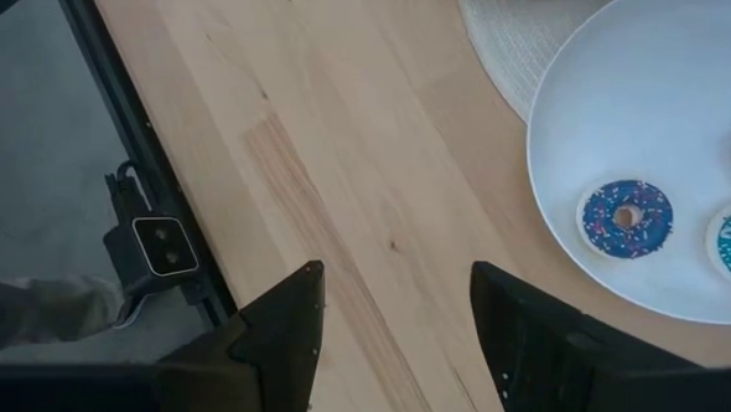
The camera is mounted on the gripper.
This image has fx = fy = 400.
1. Please tell me whether the spot at pixel (502, 245) or the spot at pixel (198, 307) is farther from the camera.
That's the spot at pixel (198, 307).
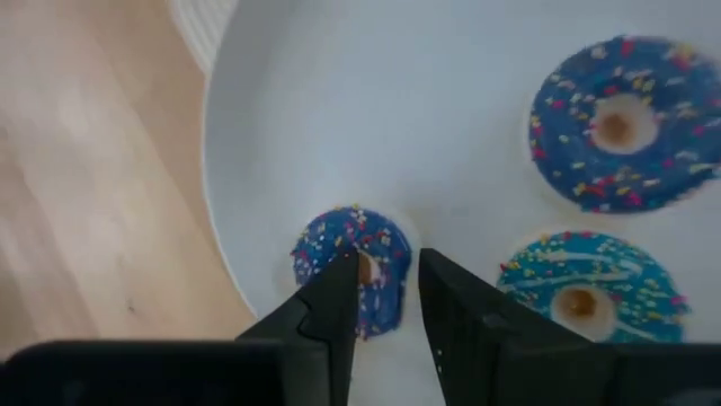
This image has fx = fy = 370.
2. Please tell me whether the spot at pixel (119, 73) or the spot at pixel (545, 63) is farther from the camera.
That's the spot at pixel (119, 73).
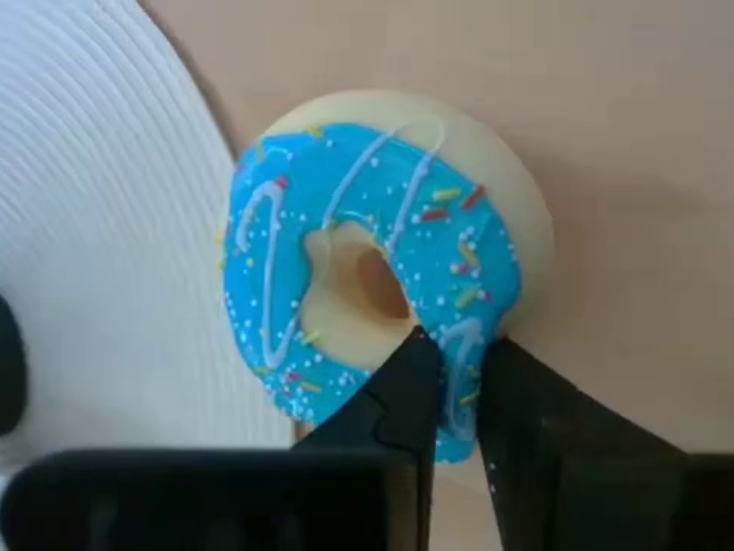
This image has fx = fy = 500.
3. Please tell me whether the spot at pixel (38, 322) or the spot at pixel (636, 293) is farther from the camera.
That's the spot at pixel (38, 322).
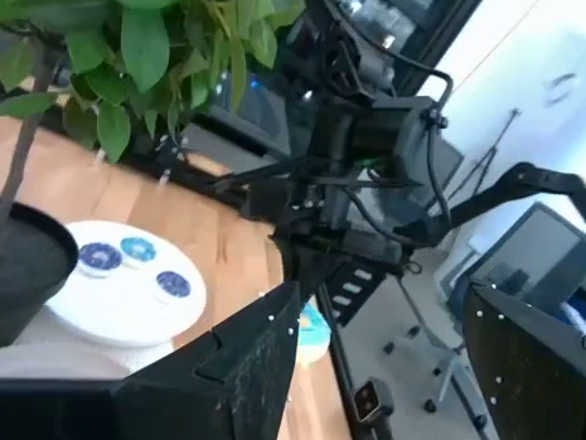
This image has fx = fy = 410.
4. Please tell me whether the spot at pixel (377, 351) or the spot at pixel (202, 139) is farther from the camera.
That's the spot at pixel (377, 351).
